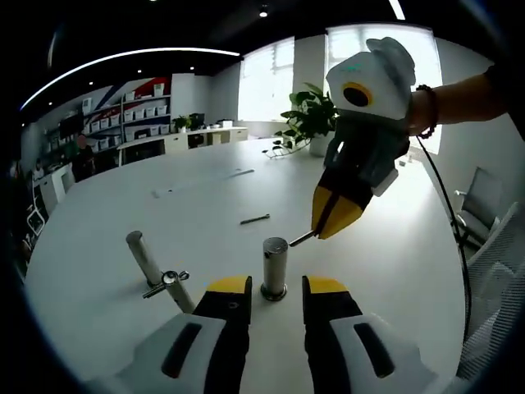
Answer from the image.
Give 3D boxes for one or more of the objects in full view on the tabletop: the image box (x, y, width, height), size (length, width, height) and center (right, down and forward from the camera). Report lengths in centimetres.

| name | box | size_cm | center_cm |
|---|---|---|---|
| metal cylinder | [261, 237, 28, 64] | [2.3, 1.7, 6.5] | [1.1, 6.9, 14.2] |

